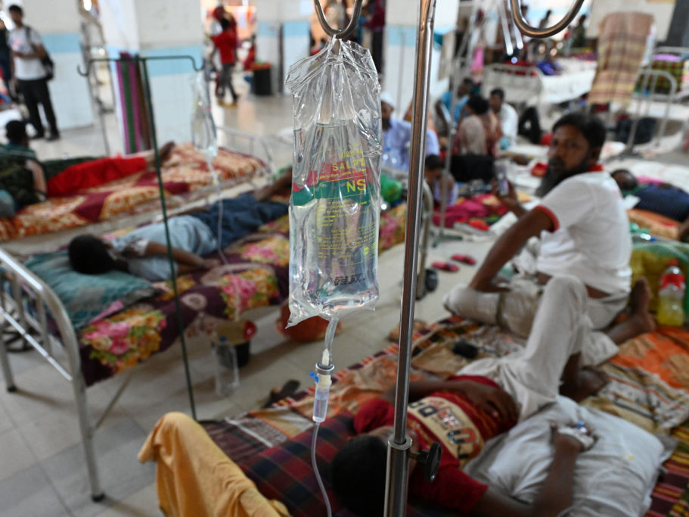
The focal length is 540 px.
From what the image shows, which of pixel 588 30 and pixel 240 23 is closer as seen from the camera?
pixel 588 30

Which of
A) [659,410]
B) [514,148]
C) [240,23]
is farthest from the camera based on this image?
[240,23]

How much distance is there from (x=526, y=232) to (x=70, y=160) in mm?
3561

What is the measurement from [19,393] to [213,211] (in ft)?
4.72

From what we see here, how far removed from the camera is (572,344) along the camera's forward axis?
6.89ft

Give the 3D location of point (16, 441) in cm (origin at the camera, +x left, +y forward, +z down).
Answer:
(144, 236, 80)

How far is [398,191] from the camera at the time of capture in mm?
3700

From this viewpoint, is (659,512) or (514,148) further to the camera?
(514,148)

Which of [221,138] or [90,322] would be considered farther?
[221,138]

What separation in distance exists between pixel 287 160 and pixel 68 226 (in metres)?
2.83

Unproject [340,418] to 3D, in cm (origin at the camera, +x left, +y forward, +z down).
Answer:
(1, 179, 53)

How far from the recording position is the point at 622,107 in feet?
23.3

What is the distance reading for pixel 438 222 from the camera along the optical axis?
4.67 m

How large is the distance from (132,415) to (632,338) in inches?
94.7

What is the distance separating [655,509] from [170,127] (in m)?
5.04

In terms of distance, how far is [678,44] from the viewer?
422 inches

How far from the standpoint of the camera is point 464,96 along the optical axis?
20.6 ft

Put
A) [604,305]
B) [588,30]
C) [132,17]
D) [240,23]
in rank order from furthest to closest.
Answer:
[240,23] → [588,30] → [132,17] → [604,305]

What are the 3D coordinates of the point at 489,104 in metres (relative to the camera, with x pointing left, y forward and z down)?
(-1.55, 5.85, -1.65)

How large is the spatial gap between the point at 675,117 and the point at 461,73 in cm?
414

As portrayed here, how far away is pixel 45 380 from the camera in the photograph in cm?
277

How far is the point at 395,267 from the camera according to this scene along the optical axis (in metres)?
4.05

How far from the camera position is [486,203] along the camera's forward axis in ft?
16.3
